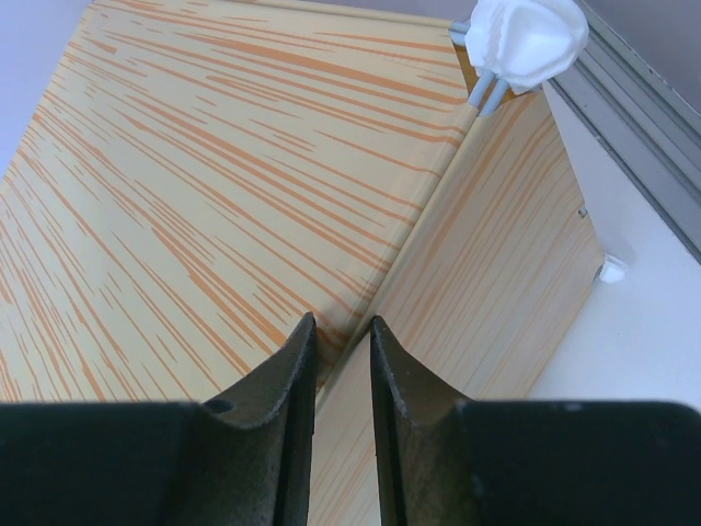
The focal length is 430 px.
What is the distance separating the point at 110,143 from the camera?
282 millimetres

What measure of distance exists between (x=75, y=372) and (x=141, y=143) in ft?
0.455

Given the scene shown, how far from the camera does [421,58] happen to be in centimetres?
15.2

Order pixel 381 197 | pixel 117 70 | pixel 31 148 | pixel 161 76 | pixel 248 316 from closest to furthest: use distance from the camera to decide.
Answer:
pixel 381 197, pixel 248 316, pixel 161 76, pixel 117 70, pixel 31 148

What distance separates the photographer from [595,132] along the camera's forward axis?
0.426m

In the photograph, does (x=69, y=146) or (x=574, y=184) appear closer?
(x=574, y=184)

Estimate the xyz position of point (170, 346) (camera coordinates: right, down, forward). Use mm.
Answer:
(-82, 38, 197)

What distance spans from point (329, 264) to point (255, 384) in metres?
0.073

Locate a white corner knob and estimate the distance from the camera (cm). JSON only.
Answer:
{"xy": [524, 38], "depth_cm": 12.3}

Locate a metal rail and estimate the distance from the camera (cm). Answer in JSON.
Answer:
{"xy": [646, 99], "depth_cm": 41.3}

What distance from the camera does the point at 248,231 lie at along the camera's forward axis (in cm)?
18.5

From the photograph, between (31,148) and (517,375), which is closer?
(517,375)

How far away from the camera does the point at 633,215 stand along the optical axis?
0.381 m

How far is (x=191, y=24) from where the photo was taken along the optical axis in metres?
0.255

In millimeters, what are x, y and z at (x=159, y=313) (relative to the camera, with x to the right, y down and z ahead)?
(-92, 24, 208)

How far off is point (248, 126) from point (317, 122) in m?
0.043

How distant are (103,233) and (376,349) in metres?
0.217

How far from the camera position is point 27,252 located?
31.7 centimetres

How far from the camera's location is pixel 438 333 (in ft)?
0.630
